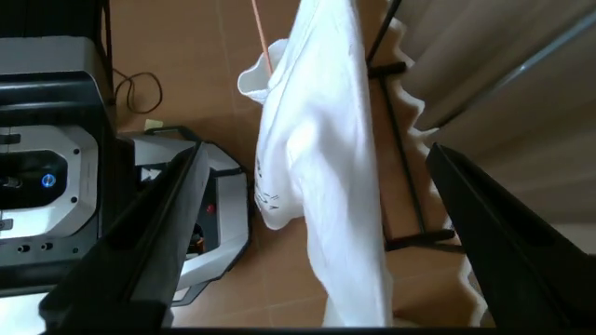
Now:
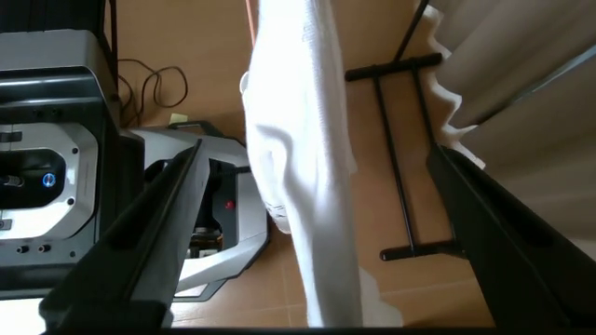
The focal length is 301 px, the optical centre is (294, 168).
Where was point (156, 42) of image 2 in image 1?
[129, 47]
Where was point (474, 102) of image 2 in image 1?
[435, 107]
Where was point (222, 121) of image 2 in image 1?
[200, 126]
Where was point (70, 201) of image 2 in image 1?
[73, 199]
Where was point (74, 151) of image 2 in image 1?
[76, 151]
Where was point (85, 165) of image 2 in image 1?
[86, 165]
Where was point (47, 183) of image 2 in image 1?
[46, 184]
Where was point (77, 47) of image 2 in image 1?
[76, 53]
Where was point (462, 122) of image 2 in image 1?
[425, 125]
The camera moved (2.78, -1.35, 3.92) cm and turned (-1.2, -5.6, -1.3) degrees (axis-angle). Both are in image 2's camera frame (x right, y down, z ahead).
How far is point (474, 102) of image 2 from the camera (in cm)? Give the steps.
Match in image 1: (435, 107)
Lens distortion: small
Without the rotation = (435, 107) rotated by (1.2, 5.6, 1.3) degrees = (475, 101)
Disparity in x = 475 − 474 = 1 px, too small to triangulate
Depth by eye ≈ 107.7 cm
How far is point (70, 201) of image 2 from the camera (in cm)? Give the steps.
Match in image 1: (73, 199)
Lens distortion: small
Without the rotation = (73, 199) rotated by (1.2, 5.6, 1.3) degrees = (115, 187)
Disparity in x = 115 − 70 = 45 px
Pixels from centre = 115 − 294 = -179 px
Depth = (focal length × move right − pixels from centre × move ahead) / disparity = (301 × 2.78 − (-179) × 3.92) / 45 = (836.78 − (-701.68)) / 45 = 1538.46 / 45 = 34.2 cm
